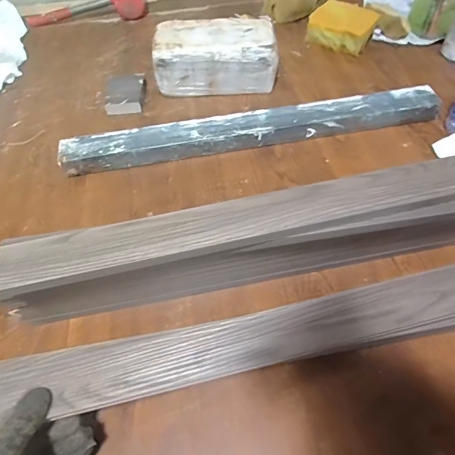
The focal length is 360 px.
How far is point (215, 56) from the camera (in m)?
0.657
